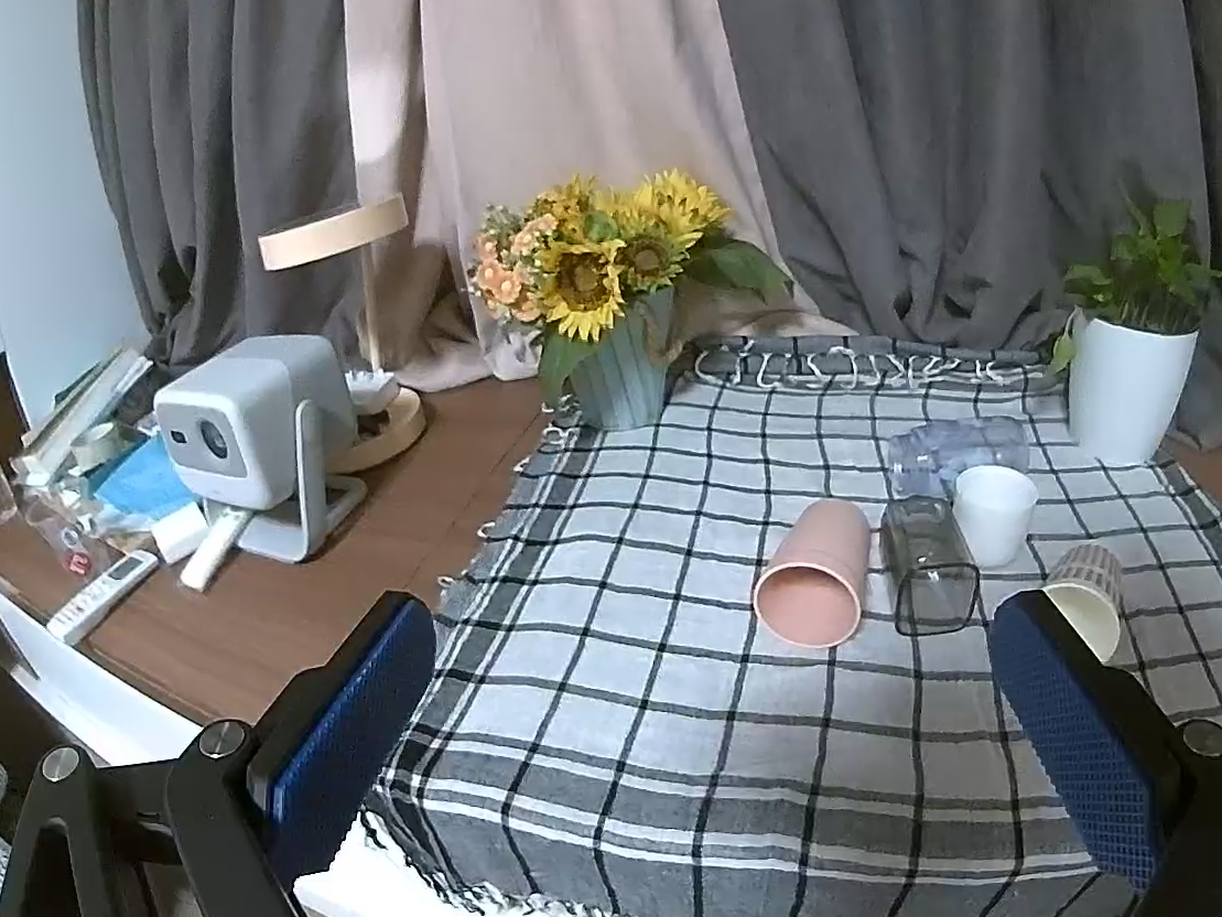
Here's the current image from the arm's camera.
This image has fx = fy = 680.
**Question:** Turning the photo upside down by spinning it 180 degrees, on which side would the white potted plant appear, right or left?
**Answer:** left

**Question:** Counting the pink cup near (812,575) and the white potted plant, how many lie further right in the image than the white potted plant: one or none?
**Answer:** none

**Question:** Approaching the pink cup near (812,575) to sweep it over to the sunflower vase: come at it from the right or left, in camera terms?
**Answer:** right

**Question:** If you spun the picture half a turn, which of the sunflower vase or the striped paper cup near (1087,593) would sit higher in the frame?
**Answer:** the striped paper cup

**Question:** If the photo were read like a map with north at the top, which of the sunflower vase or the striped paper cup near (1087,593) would be further south?
**Answer:** the striped paper cup

**Question:** Moving a pointer rightward across the image, is the grey projector reached after the sunflower vase?
**Answer:** no

